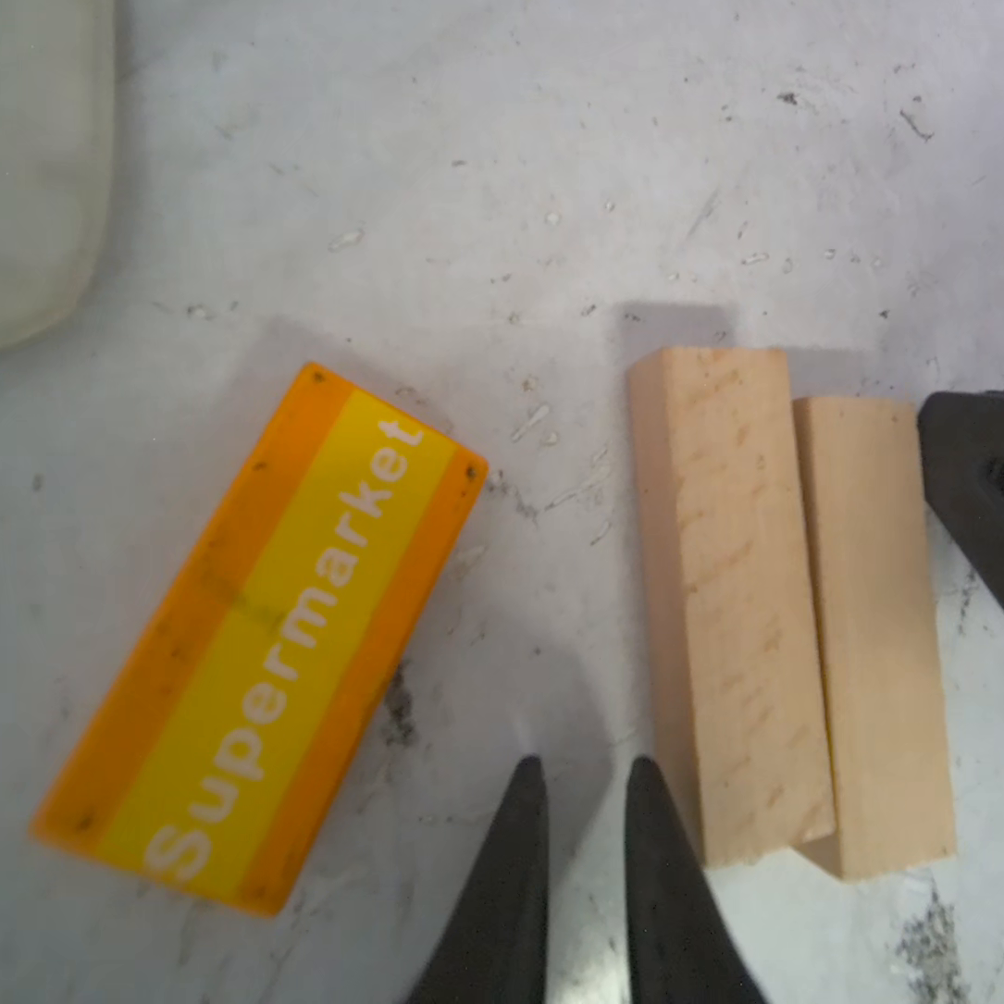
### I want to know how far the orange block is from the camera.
7.6 cm

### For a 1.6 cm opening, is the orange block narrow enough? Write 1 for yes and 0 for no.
0

